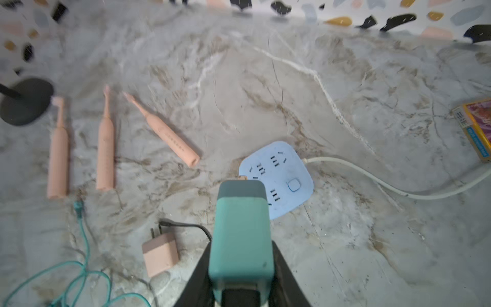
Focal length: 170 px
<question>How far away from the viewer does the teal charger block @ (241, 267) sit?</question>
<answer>roughly 63 millimeters</answer>
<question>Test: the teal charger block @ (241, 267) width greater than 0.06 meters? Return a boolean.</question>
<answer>false</answer>
